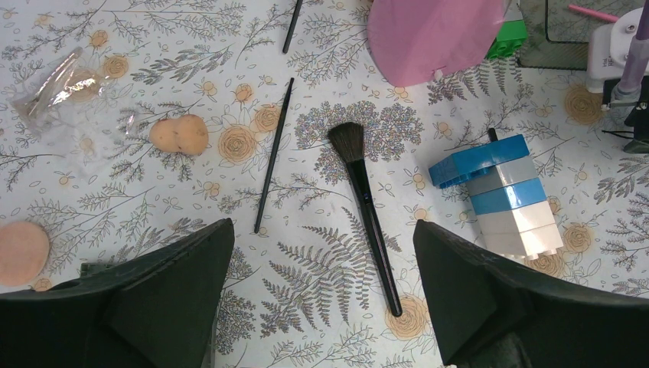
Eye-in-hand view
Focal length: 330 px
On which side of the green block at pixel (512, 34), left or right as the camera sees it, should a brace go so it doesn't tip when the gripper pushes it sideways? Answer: right
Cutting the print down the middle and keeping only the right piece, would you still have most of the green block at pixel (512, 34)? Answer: yes
